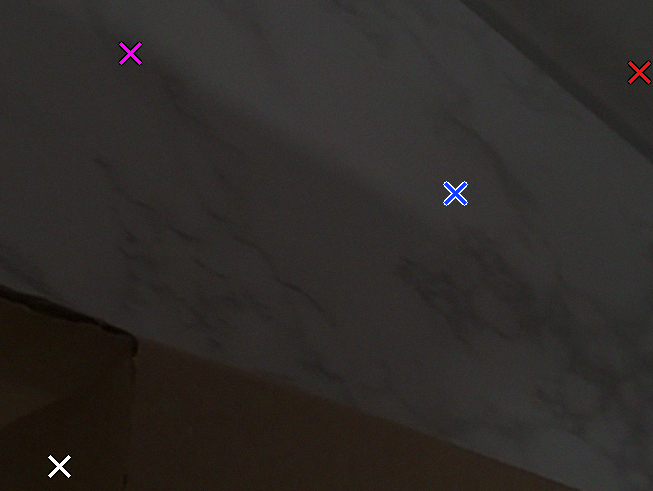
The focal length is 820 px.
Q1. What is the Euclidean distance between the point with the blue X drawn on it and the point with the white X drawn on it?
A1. 33.4 centimeters

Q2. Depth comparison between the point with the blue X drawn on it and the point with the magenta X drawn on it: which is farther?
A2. The point with the blue X drawn on it

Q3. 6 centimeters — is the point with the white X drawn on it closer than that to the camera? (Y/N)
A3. N

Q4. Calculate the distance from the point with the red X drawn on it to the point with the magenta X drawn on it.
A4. 37.9 centimeters

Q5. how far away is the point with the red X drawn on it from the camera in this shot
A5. 55.8 centimeters

